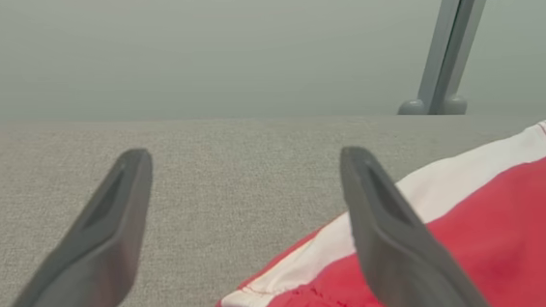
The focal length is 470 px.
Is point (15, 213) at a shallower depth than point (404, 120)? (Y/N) Y
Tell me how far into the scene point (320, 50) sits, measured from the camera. 68.6cm
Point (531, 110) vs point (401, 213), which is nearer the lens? point (401, 213)
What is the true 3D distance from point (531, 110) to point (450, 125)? 46.3cm
